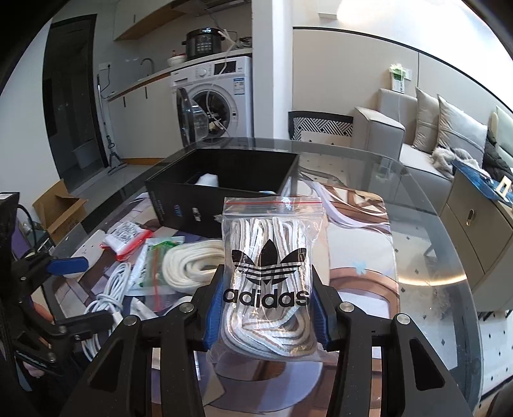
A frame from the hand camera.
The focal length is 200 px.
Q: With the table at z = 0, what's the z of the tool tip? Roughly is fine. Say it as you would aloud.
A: Fifty-two millimetres.
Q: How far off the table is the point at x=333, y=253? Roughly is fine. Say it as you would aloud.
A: Zero millimetres.
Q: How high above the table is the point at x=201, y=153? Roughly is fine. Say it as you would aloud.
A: Sixty-eight millimetres.
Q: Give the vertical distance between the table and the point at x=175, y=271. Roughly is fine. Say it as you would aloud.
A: Twenty-six millimetres.
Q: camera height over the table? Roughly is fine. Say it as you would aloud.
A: One hundred sixty-one millimetres.
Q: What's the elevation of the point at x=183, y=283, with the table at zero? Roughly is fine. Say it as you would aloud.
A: Twenty-three millimetres.
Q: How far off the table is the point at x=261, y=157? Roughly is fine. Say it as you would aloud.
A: Sixty-seven millimetres.
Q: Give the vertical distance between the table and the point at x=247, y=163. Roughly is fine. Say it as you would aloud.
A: Fifty-five millimetres.
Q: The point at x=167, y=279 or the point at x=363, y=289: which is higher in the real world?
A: The point at x=167, y=279.
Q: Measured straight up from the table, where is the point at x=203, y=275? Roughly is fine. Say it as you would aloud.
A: Twenty-eight millimetres.
